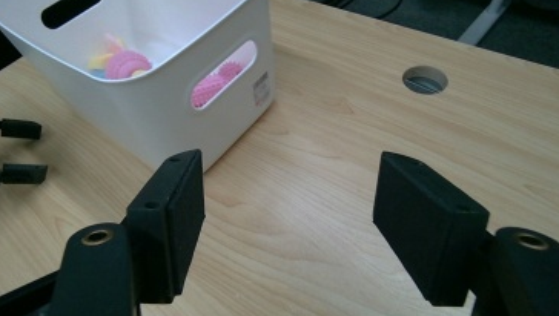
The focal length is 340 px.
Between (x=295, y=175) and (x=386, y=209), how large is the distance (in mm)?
241

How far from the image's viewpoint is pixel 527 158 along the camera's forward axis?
32.9cm

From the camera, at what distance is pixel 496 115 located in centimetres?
36.2

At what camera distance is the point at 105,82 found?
8.70 inches

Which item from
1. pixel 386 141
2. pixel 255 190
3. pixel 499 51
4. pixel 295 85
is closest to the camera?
pixel 255 190

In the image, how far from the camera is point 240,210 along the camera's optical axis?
321mm

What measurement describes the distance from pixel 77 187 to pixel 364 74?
359 millimetres

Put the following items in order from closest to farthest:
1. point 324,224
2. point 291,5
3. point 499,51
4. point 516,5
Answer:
point 324,224 < point 291,5 < point 499,51 < point 516,5

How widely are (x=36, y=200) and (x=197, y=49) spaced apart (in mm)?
264

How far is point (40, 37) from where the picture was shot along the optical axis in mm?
375

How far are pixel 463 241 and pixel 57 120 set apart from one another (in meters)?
0.483

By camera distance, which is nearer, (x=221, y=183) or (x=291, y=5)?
(x=221, y=183)

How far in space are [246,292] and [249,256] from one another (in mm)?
30

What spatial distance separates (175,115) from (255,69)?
0.098 metres

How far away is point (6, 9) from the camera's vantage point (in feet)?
1.108

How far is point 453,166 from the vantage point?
1.085 ft

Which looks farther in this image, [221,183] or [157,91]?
[221,183]

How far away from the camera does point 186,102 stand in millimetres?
263

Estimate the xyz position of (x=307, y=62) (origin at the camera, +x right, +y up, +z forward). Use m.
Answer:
(0.036, 0.125, 0.441)

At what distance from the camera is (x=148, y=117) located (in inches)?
9.93

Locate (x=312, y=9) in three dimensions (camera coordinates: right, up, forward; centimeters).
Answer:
(4.9, 22.4, 51.0)

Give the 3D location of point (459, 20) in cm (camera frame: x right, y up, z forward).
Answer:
(79.7, 60.9, 152.4)

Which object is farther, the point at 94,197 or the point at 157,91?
the point at 94,197
